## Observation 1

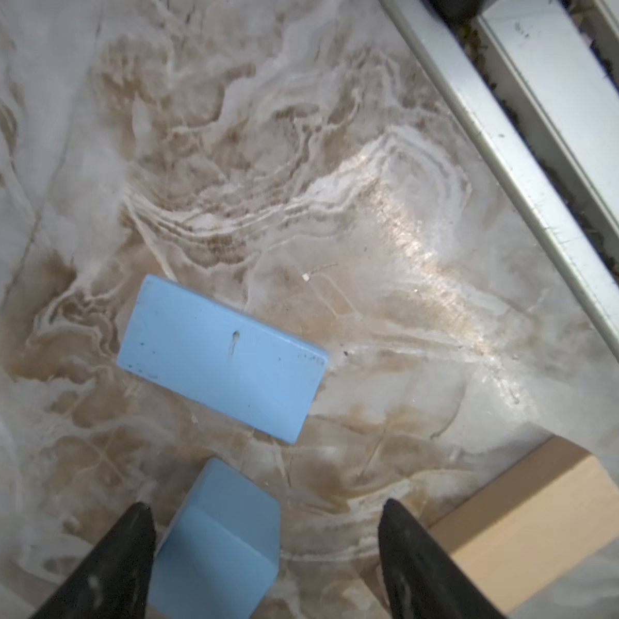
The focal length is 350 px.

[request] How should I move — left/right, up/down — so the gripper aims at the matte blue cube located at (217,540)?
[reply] Move 1.3cm to the left and 0.3cm down to align with the matte blue cube located at (217,540).
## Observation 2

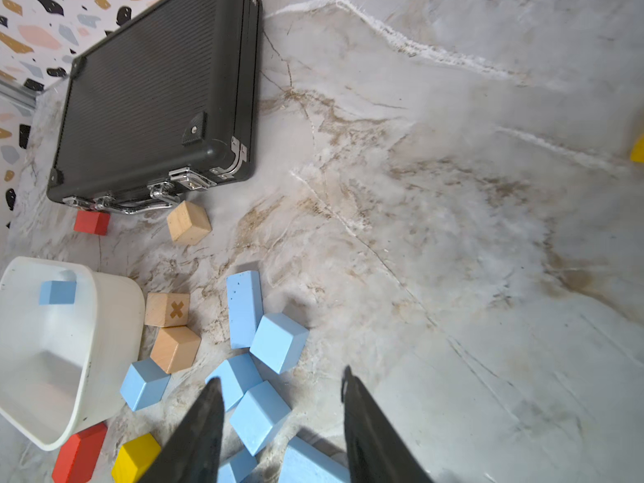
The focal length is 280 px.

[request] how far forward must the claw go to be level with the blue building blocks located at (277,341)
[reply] 9.1cm forward.
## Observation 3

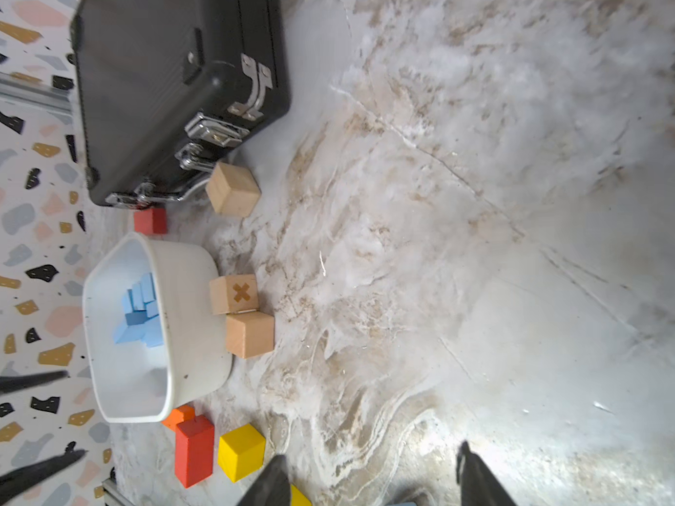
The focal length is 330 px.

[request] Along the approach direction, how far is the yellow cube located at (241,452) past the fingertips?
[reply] 13.5cm or so.
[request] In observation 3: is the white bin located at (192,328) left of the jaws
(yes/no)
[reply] yes
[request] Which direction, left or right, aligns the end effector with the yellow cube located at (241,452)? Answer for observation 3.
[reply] It's left for the yellow cube located at (241,452).
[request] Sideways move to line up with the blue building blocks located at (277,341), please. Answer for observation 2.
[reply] My estimate is 0.6cm to the left.
